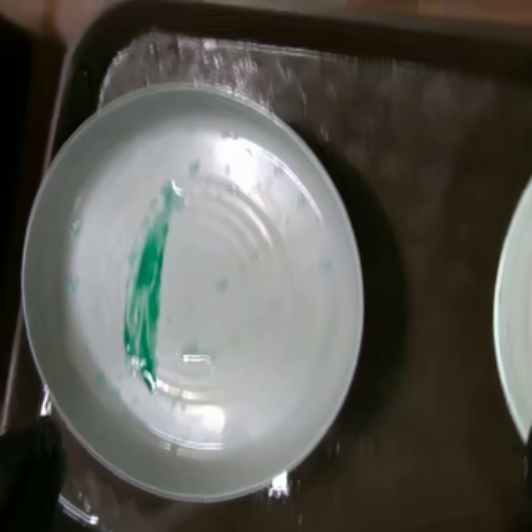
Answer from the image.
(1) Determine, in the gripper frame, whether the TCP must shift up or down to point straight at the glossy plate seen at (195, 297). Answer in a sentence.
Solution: In the gripper's own frame, the vertical direction toward the glossy plate seen at (195, 297) is down.
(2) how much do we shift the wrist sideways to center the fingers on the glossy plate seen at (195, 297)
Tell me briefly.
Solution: Roughly 0.048 m left for the glossy plate seen at (195, 297).
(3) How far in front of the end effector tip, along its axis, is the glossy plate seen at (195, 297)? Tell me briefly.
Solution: Estimated 0.131 m.
